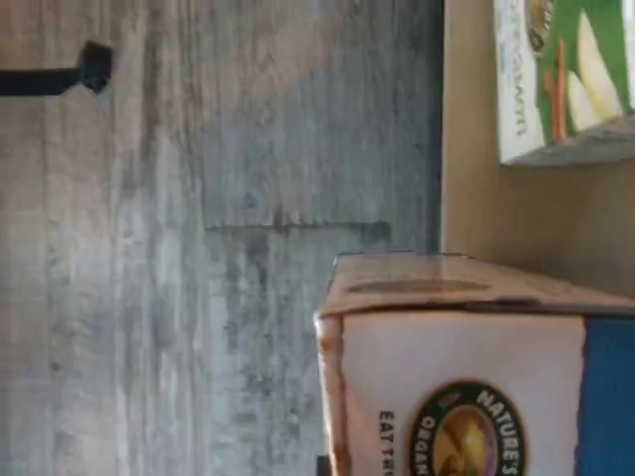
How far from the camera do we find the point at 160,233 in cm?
42.8

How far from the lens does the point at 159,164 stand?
1.402ft

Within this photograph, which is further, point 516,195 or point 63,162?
point 63,162

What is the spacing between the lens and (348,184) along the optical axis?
16.52 inches

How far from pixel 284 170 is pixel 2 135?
0.678 ft

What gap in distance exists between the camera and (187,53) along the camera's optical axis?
42.5cm

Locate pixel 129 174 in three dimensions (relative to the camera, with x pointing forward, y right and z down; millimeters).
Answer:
(429, -140, -53)

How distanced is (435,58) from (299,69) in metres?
0.09

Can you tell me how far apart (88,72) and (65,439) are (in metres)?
0.27

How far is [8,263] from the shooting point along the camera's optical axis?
437 mm

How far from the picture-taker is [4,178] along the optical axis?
0.44 m

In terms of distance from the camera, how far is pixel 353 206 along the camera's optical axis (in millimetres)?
420

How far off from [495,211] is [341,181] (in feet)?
0.40

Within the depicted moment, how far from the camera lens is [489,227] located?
336 millimetres

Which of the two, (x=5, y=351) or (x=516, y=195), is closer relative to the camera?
(x=516, y=195)

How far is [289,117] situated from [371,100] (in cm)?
5.9

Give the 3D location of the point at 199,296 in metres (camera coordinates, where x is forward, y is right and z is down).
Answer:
(0.427, -0.090, 0.034)

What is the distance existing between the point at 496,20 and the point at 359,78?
119 mm

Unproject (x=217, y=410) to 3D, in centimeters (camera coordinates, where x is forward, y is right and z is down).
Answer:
(42.9, -7.7, 11.5)

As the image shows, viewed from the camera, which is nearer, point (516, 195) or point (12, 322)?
point (516, 195)

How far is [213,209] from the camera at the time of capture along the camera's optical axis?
425 mm
